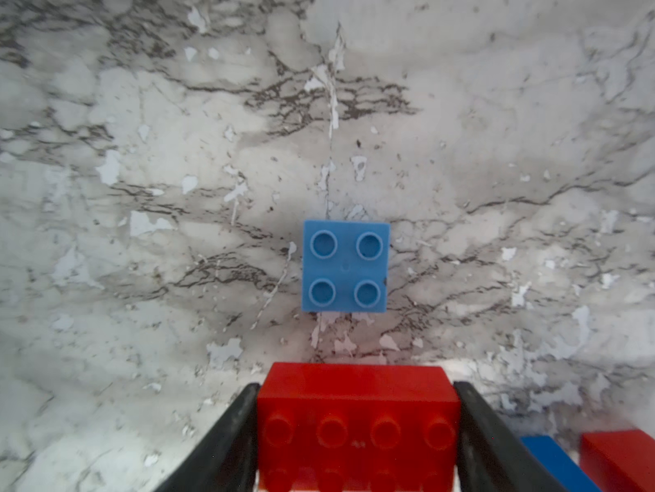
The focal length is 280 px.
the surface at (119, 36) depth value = 4.5 in
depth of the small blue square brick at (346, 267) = 3.9 in
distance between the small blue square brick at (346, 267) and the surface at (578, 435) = 5.6 in
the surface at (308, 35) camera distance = 4.4 in
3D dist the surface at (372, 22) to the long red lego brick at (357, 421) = 5.3 in
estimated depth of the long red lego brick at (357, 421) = 3.0 in
